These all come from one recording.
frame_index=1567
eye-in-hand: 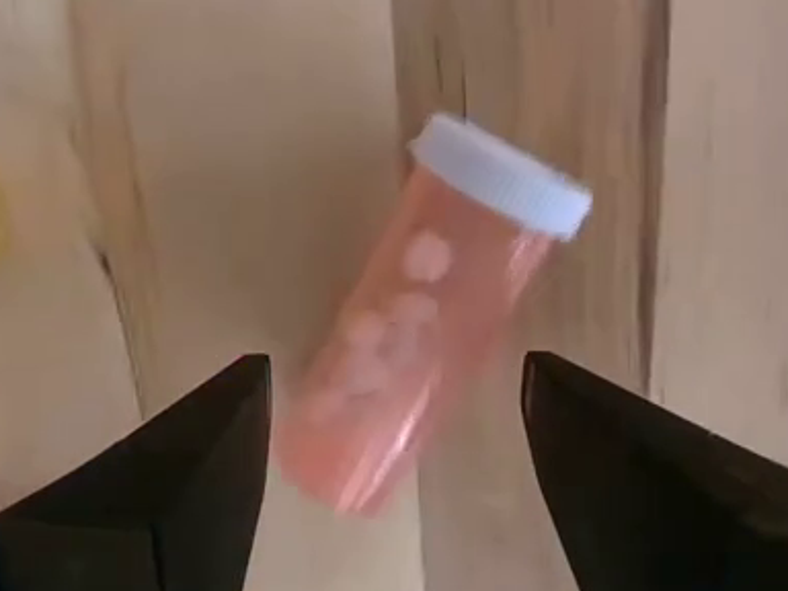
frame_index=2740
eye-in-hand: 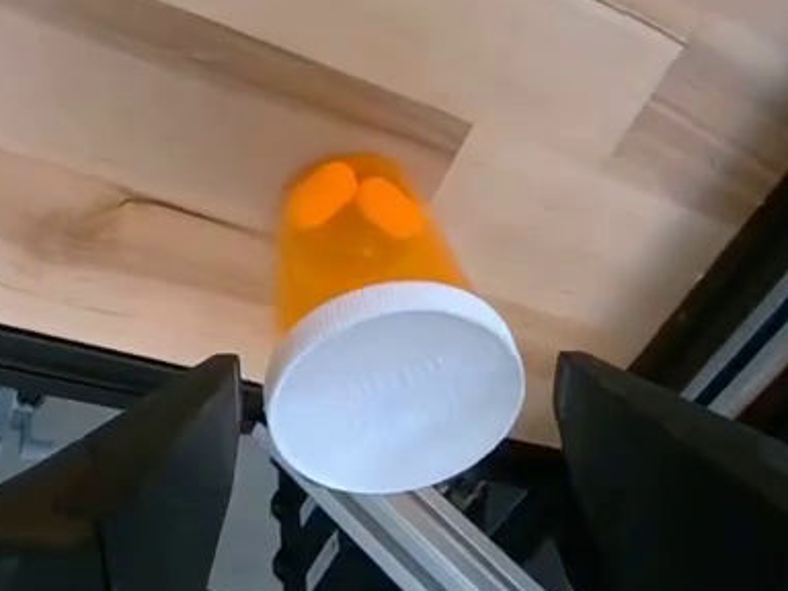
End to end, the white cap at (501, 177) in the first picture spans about 2.9 cm.
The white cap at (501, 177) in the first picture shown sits 10.2 cm from the camera.
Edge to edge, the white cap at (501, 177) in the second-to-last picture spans 1.0 cm.
